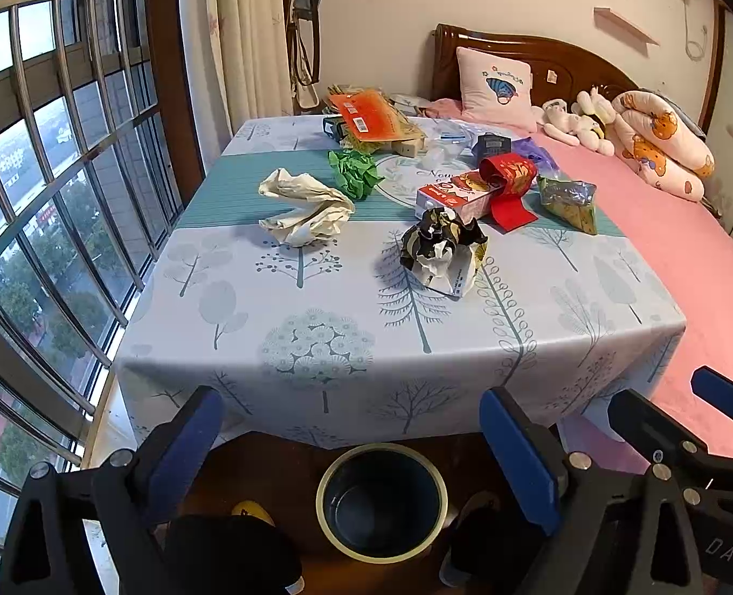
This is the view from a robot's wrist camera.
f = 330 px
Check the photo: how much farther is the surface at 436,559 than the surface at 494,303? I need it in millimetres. around 316 mm
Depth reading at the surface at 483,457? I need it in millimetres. around 792 mm
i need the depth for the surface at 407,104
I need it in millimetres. around 1230 mm
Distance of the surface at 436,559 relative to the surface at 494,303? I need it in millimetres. around 709 mm
